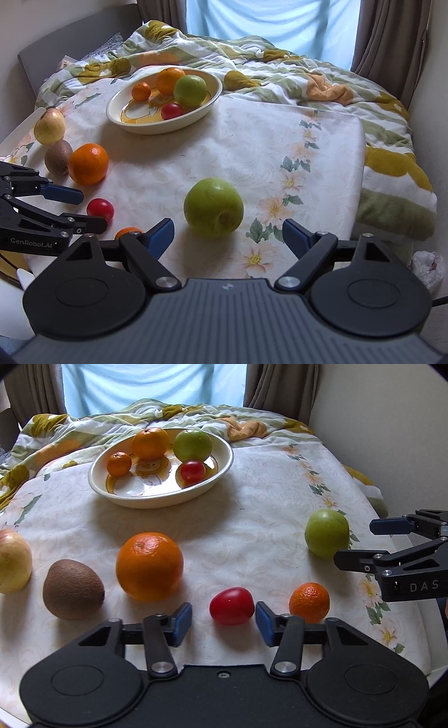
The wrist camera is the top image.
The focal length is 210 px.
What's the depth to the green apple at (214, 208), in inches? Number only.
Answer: 6.3
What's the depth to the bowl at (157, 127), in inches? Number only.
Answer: 10.1
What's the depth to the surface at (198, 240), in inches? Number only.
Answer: 7.3
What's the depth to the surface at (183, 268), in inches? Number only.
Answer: 6.5
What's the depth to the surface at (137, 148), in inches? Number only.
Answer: 10.6
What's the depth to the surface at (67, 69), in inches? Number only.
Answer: 31.3
